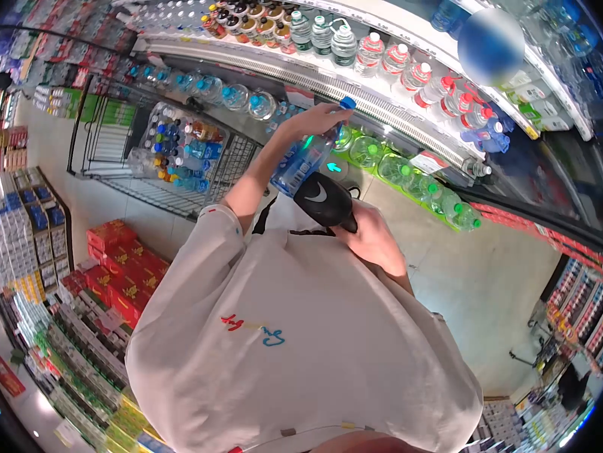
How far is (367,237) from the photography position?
0.357 meters

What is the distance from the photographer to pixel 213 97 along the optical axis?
3.927 ft

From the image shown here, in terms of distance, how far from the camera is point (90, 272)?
119.6 cm

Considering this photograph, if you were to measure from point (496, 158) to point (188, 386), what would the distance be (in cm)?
137.5

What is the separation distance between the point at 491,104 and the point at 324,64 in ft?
2.467

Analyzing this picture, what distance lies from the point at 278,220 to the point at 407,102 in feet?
2.716

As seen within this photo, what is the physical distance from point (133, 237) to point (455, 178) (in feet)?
7.713

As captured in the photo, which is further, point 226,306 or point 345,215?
point 345,215

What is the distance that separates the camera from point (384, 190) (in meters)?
1.396

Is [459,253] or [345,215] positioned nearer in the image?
[345,215]

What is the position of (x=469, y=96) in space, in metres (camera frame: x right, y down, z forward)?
(0.582, -0.429, 0.537)

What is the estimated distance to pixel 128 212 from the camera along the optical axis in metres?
1.673

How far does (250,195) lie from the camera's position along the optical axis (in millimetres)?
375

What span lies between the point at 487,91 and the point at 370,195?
968 millimetres

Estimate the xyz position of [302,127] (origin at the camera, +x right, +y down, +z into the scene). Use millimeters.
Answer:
(2, -165, 362)

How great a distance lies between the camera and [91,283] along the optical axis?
3.725ft

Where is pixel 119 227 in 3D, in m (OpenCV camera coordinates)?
(-1.612, 0.032, 1.590)

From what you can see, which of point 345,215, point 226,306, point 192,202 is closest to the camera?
point 226,306

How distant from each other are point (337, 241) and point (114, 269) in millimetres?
1708

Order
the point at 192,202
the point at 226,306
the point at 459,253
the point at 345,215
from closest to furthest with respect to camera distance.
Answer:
1. the point at 226,306
2. the point at 345,215
3. the point at 192,202
4. the point at 459,253

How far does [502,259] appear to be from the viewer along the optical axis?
48.64 inches

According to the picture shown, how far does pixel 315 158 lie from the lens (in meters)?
0.410

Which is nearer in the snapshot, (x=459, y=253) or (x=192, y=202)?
(x=192, y=202)
